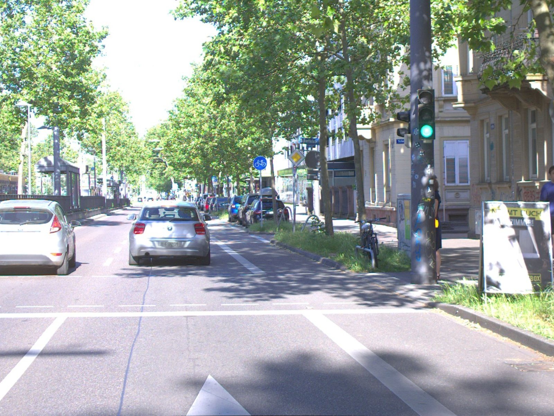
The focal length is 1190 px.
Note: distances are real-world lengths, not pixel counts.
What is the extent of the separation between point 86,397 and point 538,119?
2536 cm

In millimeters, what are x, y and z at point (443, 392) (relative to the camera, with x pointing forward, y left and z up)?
(9174, -1280, -1413)

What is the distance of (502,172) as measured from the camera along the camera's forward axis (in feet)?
119

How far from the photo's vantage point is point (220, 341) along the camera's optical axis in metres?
12.5

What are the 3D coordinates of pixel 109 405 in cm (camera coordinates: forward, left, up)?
(866, 122, -143)

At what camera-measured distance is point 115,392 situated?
9.26 m

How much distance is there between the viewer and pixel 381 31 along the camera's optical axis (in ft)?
99.5

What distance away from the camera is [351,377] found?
10.0 meters

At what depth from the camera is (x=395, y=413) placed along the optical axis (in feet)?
27.4

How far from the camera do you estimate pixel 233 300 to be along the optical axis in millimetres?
17631

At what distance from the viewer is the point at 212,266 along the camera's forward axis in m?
25.3

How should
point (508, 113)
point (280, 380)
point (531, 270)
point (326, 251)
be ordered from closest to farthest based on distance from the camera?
point (280, 380) < point (531, 270) < point (326, 251) < point (508, 113)

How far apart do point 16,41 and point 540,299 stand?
1435 inches

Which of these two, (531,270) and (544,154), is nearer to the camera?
(531,270)

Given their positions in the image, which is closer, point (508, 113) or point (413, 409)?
point (413, 409)

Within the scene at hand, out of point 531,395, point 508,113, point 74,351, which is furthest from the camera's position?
point 508,113

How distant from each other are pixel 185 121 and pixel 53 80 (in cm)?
2791

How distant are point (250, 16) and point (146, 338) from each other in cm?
1764

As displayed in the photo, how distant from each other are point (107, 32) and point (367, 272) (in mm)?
28544

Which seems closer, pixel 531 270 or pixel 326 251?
pixel 531 270

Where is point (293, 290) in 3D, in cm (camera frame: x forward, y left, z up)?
(1963, -27, -135)

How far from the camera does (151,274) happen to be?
78.8 ft

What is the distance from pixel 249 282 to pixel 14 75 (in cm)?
2856
